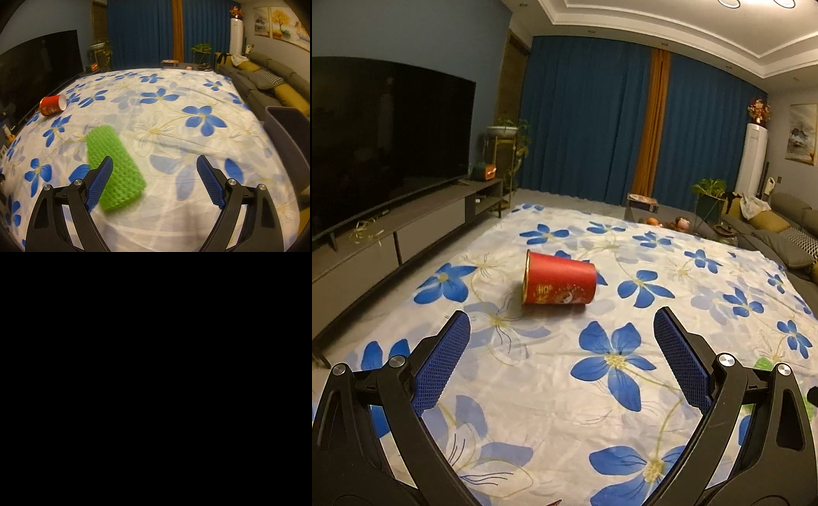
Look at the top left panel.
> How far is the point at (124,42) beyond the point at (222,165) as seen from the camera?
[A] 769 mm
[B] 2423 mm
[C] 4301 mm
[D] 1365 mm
B
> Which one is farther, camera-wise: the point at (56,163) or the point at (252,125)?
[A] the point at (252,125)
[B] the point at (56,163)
A
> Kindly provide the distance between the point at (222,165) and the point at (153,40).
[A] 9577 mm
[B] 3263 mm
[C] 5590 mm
B
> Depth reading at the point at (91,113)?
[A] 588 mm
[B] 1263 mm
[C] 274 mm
C
